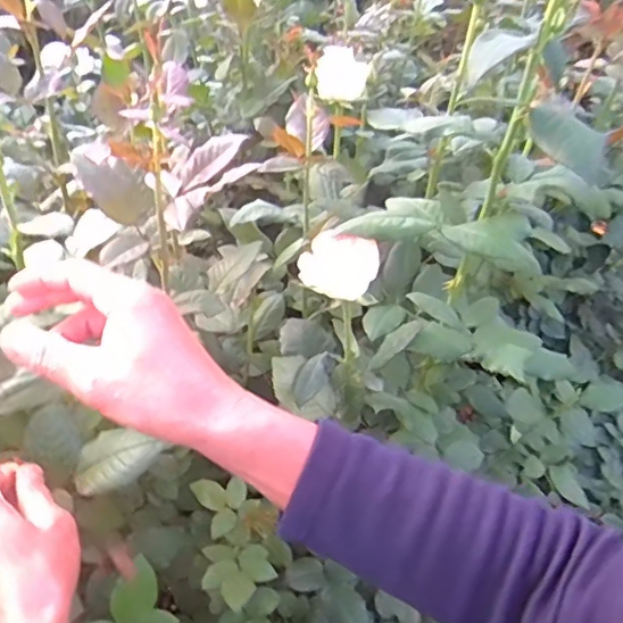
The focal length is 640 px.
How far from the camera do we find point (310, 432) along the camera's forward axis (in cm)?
36.6

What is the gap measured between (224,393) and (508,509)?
183 mm

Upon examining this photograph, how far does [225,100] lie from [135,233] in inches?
23.93

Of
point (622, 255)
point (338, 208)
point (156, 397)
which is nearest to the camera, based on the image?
point (156, 397)

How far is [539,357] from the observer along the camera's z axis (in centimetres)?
65.1

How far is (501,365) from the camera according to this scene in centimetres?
48.6

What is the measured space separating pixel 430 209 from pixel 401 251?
9.3cm

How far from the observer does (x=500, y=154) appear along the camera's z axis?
0.51 meters

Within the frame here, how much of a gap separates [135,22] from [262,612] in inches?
31.49

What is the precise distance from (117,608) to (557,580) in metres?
0.38

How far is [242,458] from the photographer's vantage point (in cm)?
35.3

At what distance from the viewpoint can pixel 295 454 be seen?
0.35 m

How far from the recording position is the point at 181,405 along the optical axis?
342 millimetres

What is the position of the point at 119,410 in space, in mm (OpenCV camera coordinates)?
(-102, 53, 341)

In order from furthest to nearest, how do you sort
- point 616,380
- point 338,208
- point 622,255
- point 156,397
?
point 616,380 → point 622,255 → point 338,208 → point 156,397

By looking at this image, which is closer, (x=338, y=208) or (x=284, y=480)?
(x=284, y=480)

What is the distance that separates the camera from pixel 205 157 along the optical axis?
1.559 ft

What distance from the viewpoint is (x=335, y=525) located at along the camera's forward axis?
36.6 centimetres

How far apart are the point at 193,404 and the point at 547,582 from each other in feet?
0.72

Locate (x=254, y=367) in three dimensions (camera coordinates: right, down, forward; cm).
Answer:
(-7.2, 7.1, 80.9)

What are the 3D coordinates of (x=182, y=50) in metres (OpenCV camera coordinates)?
(-0.204, -0.413, 1.014)

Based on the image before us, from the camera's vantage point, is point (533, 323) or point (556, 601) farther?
point (533, 323)

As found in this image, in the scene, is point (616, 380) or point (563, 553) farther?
point (616, 380)
